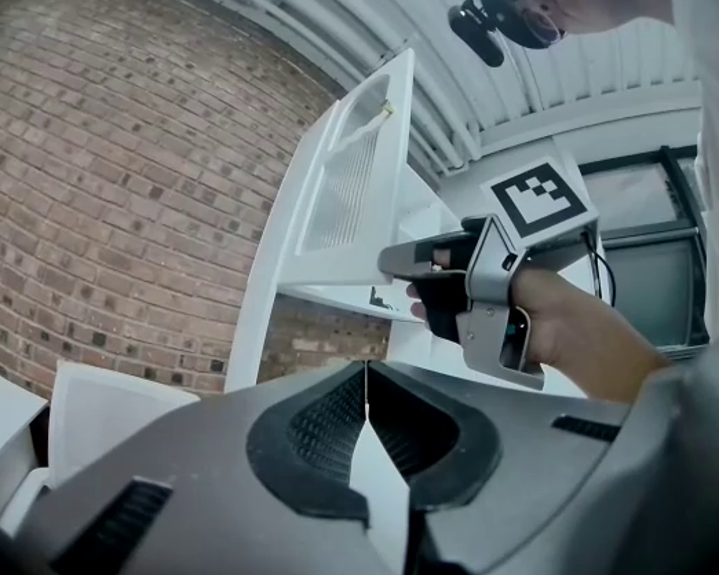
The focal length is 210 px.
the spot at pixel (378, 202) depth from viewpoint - 25.2 centimeters
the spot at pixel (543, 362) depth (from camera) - 11.1 centimeters
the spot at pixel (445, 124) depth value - 138.2 centimeters
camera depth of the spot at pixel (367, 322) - 106.0 centimeters
